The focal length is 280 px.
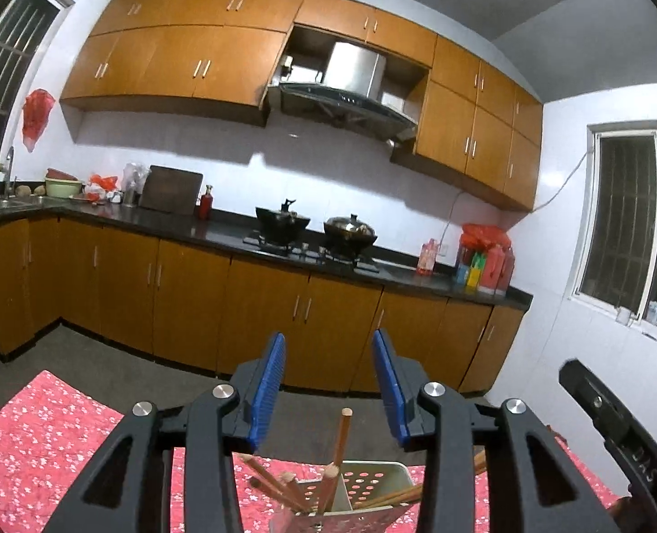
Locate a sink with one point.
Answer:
(4, 203)

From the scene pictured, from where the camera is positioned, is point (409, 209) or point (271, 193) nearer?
point (271, 193)

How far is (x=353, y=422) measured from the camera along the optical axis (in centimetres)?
133.1

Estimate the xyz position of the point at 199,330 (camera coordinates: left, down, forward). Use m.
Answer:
(0.662, 0.329, 1.296)

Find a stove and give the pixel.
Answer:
(317,244)

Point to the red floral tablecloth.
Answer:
(36, 443)

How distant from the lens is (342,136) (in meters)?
1.756

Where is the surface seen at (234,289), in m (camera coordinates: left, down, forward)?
(0.446, 0.111, 1.278)

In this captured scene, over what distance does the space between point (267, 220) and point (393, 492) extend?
1378 millimetres

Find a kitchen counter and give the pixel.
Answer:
[222, 233]

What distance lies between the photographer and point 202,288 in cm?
125.0

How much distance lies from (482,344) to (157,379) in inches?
77.84

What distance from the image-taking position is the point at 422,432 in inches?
2.50

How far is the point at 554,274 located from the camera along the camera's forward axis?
1441 millimetres

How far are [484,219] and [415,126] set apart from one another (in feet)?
3.667

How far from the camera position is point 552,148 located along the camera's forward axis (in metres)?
1.499

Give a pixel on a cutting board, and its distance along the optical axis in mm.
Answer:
(170, 188), 1582 mm

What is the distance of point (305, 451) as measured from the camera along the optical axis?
1.052m

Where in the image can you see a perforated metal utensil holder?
(330, 521)

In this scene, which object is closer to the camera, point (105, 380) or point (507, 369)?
point (105, 380)

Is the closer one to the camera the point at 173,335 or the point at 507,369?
the point at 173,335

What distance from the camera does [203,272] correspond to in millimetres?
1234

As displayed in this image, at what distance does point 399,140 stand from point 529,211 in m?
1.170
